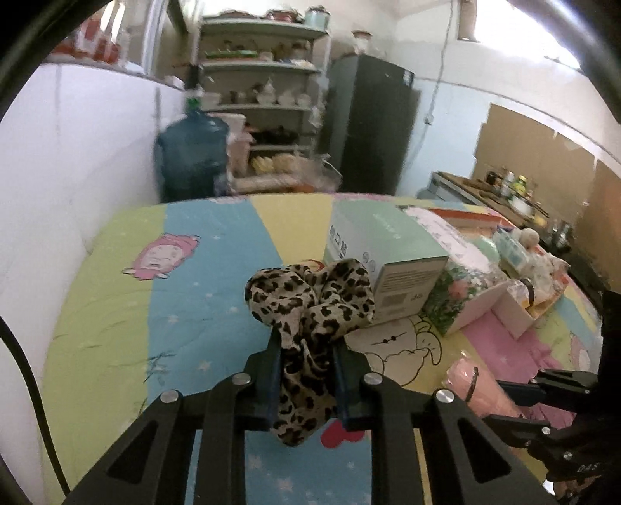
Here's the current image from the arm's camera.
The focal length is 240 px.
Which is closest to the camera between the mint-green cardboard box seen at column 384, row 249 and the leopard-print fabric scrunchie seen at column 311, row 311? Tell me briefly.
The leopard-print fabric scrunchie.
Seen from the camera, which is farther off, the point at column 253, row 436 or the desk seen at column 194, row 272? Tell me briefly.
The desk seen at column 194, row 272, it's more distant.
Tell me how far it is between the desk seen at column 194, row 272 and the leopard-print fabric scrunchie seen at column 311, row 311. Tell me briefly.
Estimated: 5.8 inches.
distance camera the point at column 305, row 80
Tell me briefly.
Roughly 62.4 inches from the viewpoint.
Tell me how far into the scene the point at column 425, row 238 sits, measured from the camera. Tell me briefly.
Its depth is about 6.7 inches.
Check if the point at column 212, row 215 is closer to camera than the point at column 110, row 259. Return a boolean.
false
